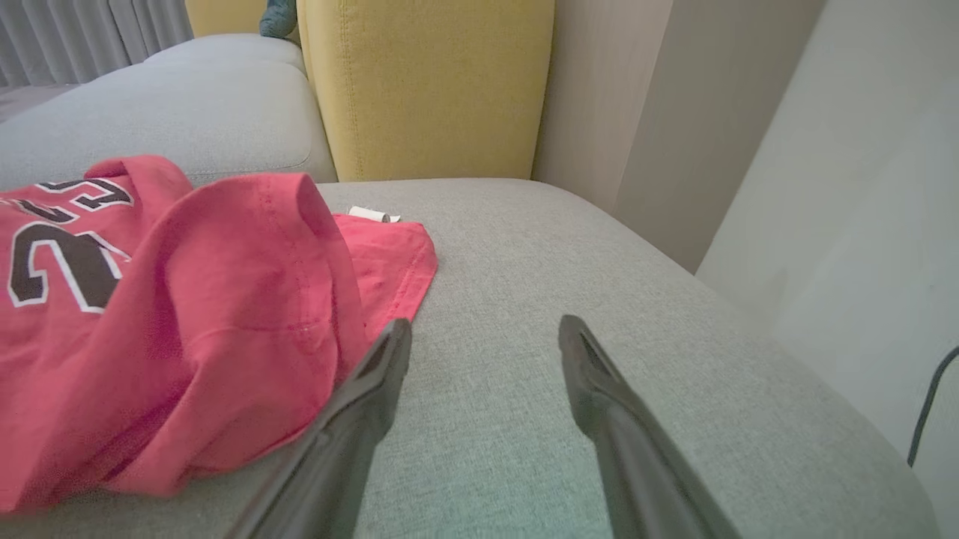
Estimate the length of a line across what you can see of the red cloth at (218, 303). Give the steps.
Physical size ≈ 11.3 cm
Edge pixels: (218, 182), (218, 471)
Size in pixels = 471 - 182 = 289 px
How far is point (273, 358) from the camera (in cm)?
14.1
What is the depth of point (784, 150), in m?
0.51
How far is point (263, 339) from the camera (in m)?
0.14
